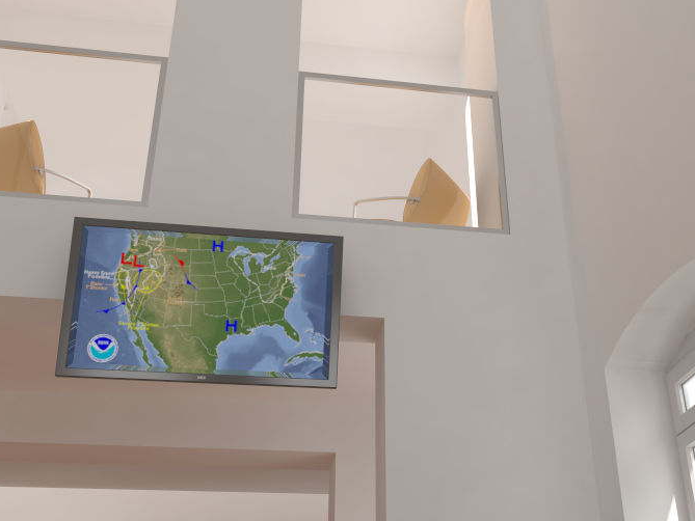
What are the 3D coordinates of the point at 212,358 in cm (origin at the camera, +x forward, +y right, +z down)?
(477, -68, 50)

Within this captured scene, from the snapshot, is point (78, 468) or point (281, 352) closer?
point (281, 352)

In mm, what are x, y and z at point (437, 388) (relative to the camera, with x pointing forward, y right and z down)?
(4928, 486, 689)

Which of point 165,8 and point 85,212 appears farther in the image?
point 165,8

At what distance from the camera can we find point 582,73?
17.7 feet

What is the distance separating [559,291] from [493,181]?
829 mm

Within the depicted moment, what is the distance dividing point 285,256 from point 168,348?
0.76m

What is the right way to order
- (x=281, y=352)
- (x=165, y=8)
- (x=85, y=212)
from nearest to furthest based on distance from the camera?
(x=281, y=352)
(x=85, y=212)
(x=165, y=8)

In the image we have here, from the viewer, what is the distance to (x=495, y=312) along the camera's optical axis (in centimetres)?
519

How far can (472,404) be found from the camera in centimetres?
491

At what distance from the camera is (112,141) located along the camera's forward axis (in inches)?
215

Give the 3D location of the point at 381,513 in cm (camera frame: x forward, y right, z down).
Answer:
(471, 18, 129)

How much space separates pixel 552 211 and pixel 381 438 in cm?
179

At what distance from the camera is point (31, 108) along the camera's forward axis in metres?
5.51

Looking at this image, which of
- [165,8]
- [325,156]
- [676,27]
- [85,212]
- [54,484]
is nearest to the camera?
[676,27]

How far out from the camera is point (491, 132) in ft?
19.2

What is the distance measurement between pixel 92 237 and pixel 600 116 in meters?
2.81

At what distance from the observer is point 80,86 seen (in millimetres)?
5624

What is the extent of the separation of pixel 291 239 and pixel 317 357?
2.13ft

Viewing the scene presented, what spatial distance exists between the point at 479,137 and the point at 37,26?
15.7ft

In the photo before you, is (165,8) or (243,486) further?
(243,486)

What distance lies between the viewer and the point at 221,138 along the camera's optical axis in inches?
218

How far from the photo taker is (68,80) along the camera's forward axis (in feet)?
18.5
